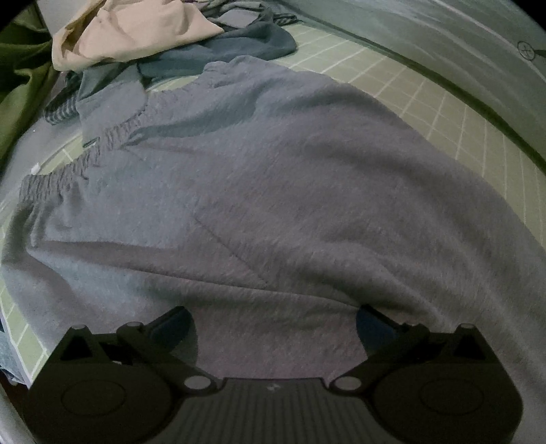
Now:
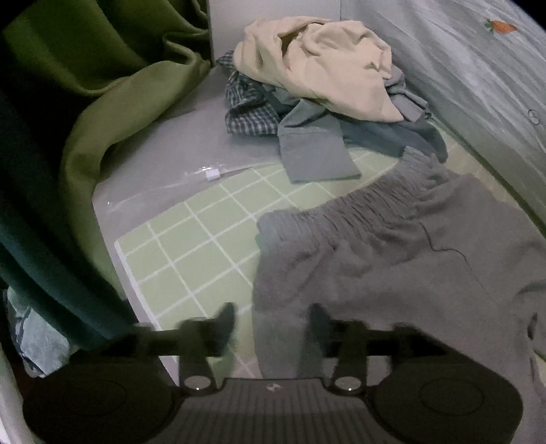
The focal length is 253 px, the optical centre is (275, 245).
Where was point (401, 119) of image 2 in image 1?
[218, 31]
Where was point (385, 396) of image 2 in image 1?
on the gripper
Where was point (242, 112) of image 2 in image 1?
[61, 102]
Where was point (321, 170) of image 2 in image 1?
[109, 122]
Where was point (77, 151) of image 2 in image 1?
out of view
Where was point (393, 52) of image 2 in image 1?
out of view
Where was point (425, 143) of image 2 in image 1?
[256, 43]
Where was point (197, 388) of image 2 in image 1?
on the gripper
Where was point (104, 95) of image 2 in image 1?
out of view
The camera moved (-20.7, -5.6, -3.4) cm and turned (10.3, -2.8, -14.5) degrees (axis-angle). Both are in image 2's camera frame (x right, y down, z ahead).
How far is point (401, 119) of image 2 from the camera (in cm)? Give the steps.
Match in image 1: (218, 31)
Lens distortion: too large to triangulate
Depth ≈ 34.9 cm
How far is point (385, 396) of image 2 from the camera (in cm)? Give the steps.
Match in image 1: it moves with the camera, so can't triangulate
Depth ≈ 5.1 cm
